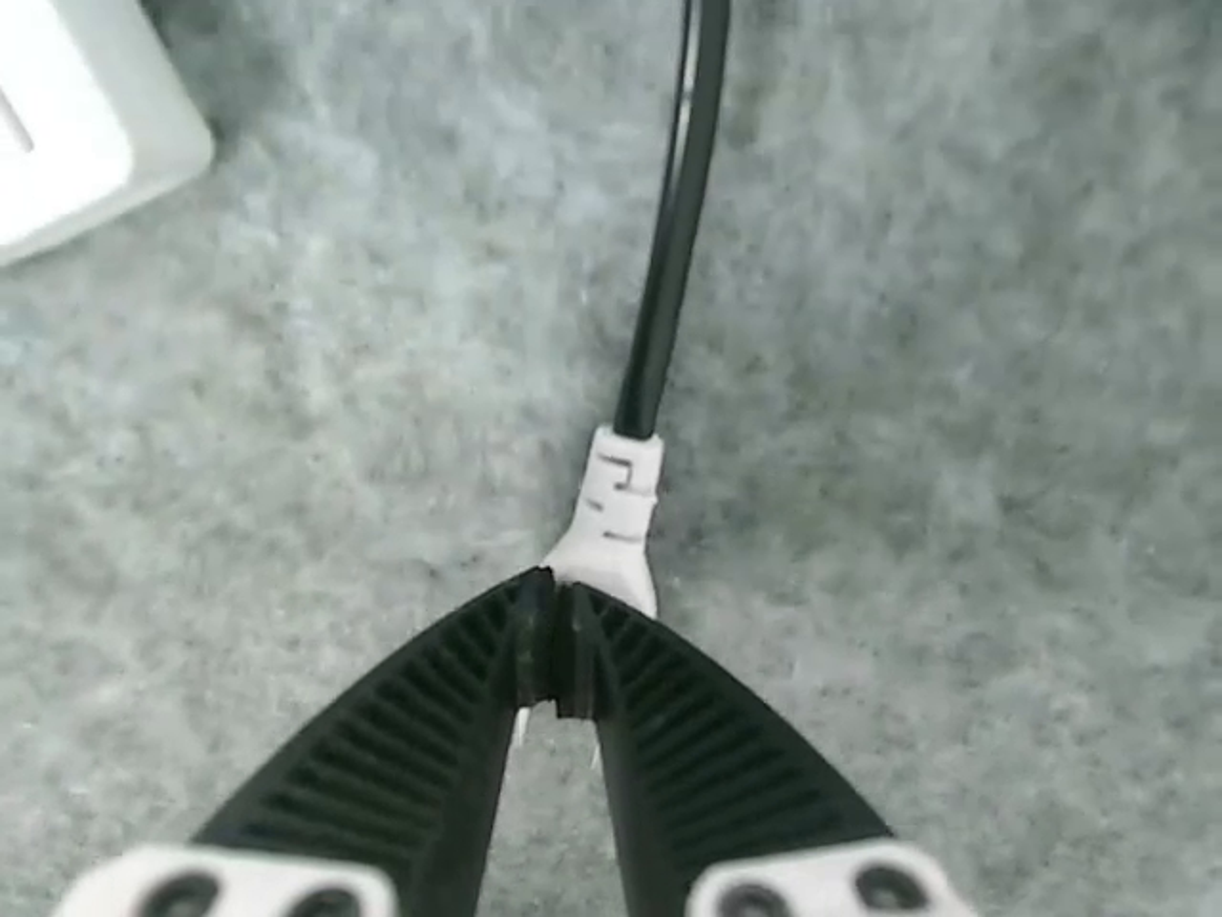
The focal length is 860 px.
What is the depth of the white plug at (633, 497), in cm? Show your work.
Real size ≈ 2.4 cm
Endpoints: (598, 589), (657, 436)
Apparent size = √((657 - 598)² + (589 - 436)²) = 164 px
Distance from the camera = focal length · real size / apparent size = 860 · 2.4 / 164 = 12.6 cm
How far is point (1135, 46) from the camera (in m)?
0.095
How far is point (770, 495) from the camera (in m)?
0.121
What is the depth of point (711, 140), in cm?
9.9
